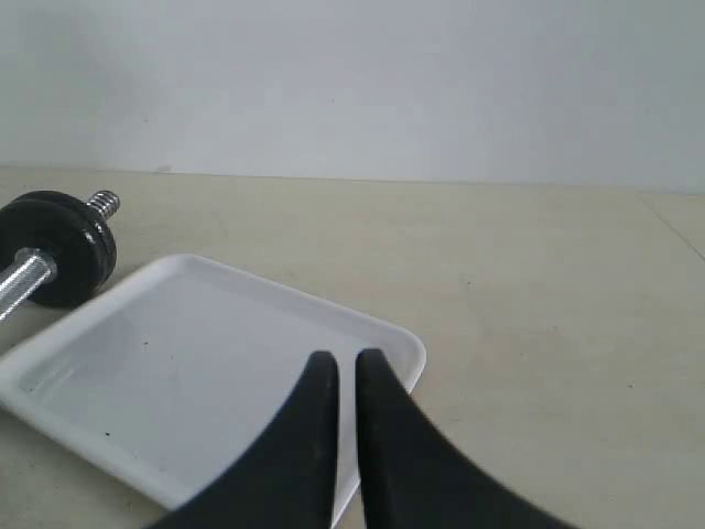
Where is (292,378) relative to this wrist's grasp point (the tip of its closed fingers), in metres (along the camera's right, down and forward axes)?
(-0.040, 0.063, 0.256)

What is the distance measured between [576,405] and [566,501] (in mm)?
77

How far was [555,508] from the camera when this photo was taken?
298mm

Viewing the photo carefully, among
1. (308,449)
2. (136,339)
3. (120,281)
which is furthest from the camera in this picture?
(120,281)

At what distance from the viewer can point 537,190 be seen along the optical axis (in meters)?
0.67

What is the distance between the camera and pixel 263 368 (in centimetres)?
38.4

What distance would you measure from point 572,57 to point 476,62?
10.2 cm

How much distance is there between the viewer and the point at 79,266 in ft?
1.37

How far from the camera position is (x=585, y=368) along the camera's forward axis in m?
0.39

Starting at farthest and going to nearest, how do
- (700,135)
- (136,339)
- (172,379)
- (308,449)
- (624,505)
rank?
(700,135) → (136,339) → (172,379) → (624,505) → (308,449)

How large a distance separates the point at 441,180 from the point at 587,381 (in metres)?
0.35

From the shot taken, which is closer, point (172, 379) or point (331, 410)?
point (331, 410)

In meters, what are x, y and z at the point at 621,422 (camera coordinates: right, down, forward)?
(0.174, 0.117, 0.352)

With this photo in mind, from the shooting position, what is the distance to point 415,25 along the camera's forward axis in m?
0.58

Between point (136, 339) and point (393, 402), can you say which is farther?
point (136, 339)

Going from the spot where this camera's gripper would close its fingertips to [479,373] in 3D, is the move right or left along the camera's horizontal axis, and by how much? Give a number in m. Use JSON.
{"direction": "right", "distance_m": 0.092}

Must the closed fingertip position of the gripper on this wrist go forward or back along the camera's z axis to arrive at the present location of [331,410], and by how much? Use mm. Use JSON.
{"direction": "back", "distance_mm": 29}

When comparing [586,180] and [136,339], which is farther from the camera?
[586,180]

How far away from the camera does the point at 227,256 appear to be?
20.24 inches

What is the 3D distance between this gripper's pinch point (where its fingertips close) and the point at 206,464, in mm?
232

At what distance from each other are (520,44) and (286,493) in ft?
1.98

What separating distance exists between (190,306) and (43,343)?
104 millimetres

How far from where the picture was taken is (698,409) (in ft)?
1.19

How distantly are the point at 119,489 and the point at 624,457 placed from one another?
0.29 metres

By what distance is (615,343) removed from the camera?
42.0cm

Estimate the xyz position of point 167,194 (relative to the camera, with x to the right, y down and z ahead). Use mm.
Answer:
(-211, -54, 631)

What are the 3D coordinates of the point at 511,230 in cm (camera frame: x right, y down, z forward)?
(17.1, -1.1, 57.5)
